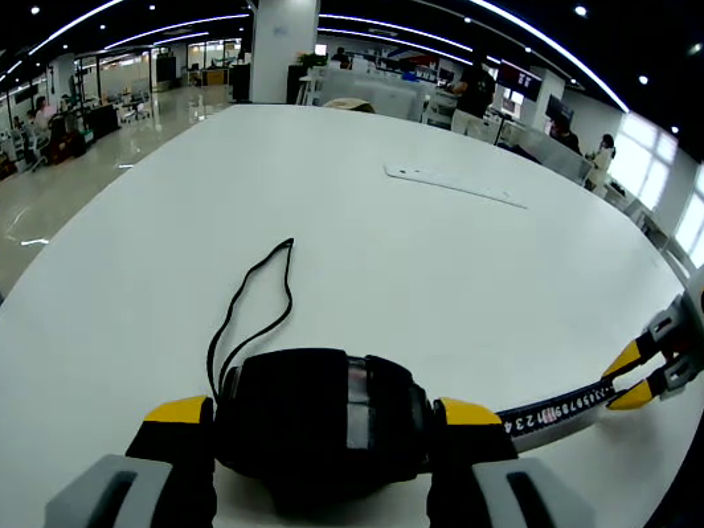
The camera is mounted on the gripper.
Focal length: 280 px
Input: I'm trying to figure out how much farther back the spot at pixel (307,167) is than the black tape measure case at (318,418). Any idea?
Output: 33.5 cm
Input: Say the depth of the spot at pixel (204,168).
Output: 36.4 cm
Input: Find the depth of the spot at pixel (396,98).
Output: 102.9 cm
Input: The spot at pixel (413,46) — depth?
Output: 444.3 cm
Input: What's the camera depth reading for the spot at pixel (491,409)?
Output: 15.8 cm
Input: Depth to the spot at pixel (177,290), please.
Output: 19.0 cm
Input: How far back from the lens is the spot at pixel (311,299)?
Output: 21.0 cm
